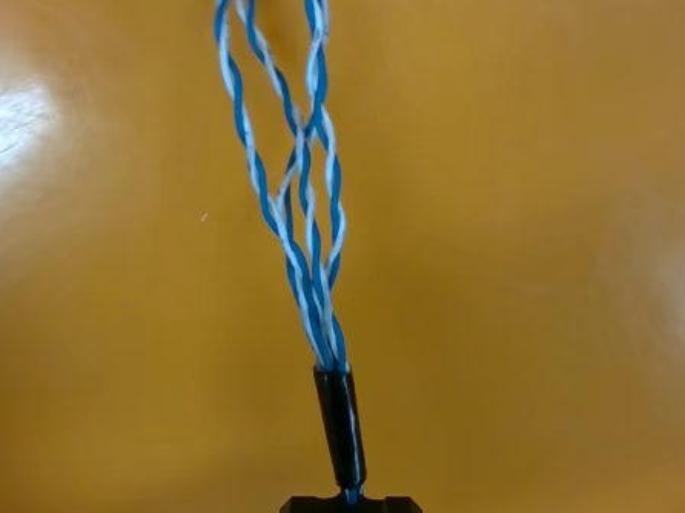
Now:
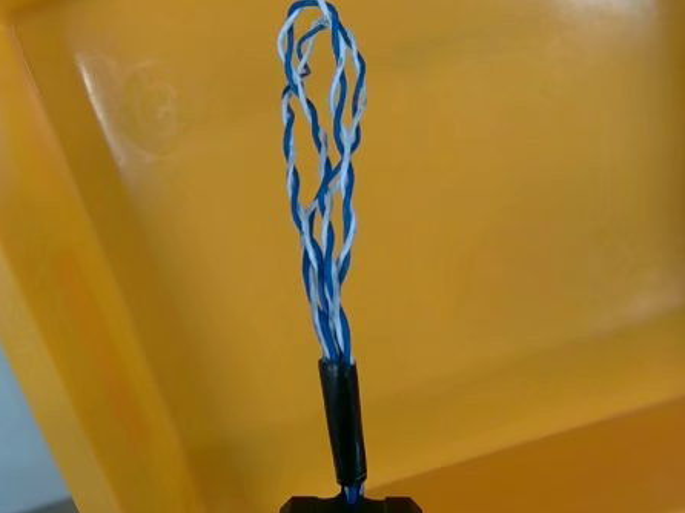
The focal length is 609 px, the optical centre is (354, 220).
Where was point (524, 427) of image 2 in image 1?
out of view
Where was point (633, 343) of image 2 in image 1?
out of view
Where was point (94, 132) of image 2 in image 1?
out of view
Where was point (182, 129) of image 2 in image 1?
out of view
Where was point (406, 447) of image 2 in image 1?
out of view
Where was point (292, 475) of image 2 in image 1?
out of view
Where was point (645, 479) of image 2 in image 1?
out of view
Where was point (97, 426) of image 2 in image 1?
out of view
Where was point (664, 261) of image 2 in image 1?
out of view
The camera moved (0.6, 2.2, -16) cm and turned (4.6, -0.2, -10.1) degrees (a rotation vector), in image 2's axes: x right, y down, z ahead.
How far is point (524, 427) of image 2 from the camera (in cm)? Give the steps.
In image 1: out of view, so can't triangulate
Depth by eye ≈ 30.9 cm
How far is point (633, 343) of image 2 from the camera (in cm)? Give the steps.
In image 1: out of view, so can't triangulate
Depth by eye ≈ 30.3 cm
